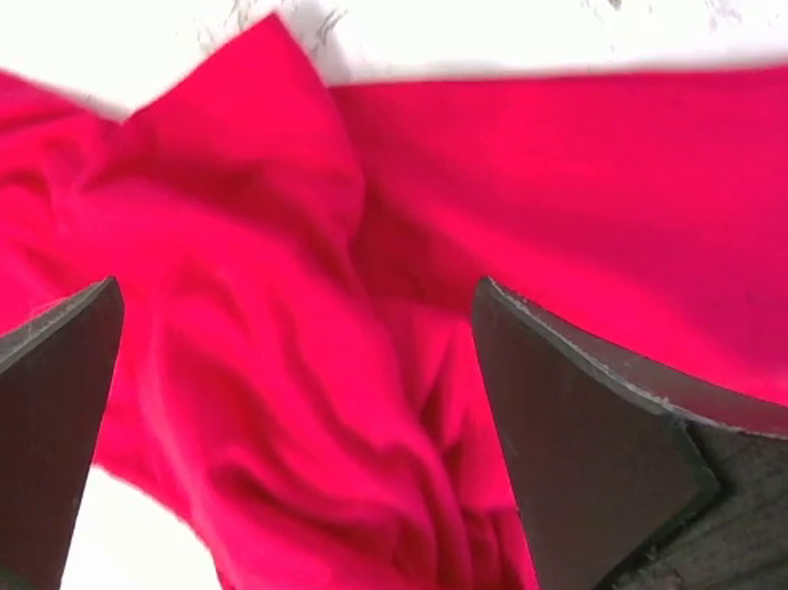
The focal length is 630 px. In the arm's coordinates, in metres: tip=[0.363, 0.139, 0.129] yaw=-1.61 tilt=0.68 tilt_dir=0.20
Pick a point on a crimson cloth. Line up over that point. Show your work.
Crimson cloth: at (296, 232)
Going straight down, the gripper lands at: (340, 218)
Error right in the image ≈ -0.015 m
Error up in the image ≈ -0.004 m
Image right, in the arm's axes = (cos(yaw), sin(yaw)) = (cos(-1.61), sin(-1.61)) = (-0.039, -0.999)
Image up, in the arm's axes = (-sin(yaw), cos(yaw)) = (0.999, -0.039)
Move = error right · image right + error up · image up = -0.015 · (-0.039, -0.999) + (-0.004) · (0.999, -0.039) = (-0.003, 0.015) m
Goal = tip + move = (0.363, 0.139) + (-0.003, 0.015) = (0.360, 0.154) m
Distance to move = √((-0.003)² + 0.015²) = 0.015 m
Lined up before moving (within 0.02 m)? 0.015 < 0.02, so yes
